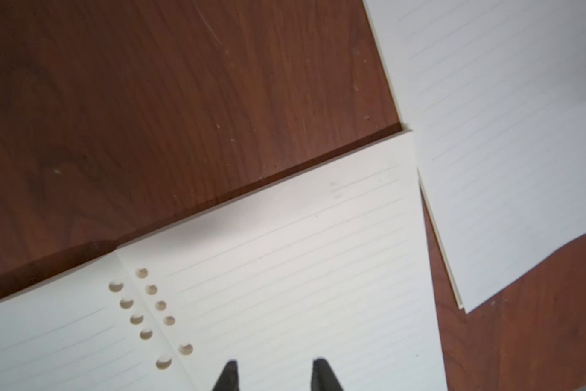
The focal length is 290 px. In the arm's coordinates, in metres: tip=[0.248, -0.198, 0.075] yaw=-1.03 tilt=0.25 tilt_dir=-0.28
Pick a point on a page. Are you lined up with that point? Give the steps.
Page: pixel (289, 278)
Going straight down, the gripper lands at: (259, 267)
Error right in the image ≈ 0.016 m
Error up in the image ≈ -0.008 m
Image right, in the arm's axes = (cos(yaw), sin(yaw)) = (cos(-1.03), sin(-1.03)) = (0.515, -0.857)
Image up, in the arm's axes = (-sin(yaw), cos(yaw)) = (0.857, 0.515)
Move = error right × image right + error up × image up = 0.016 × (0.515, -0.857) + (-0.008) × (0.857, 0.515) = (0.001, -0.018) m
Goal = tip + move = (0.248, -0.198) + (0.001, -0.018) = (0.249, -0.216) m
Distance to move = √(0.001² + (-0.018)²) = 0.018 m
Lined up (within 0.02 m)? 0.018 < 0.02, so yes
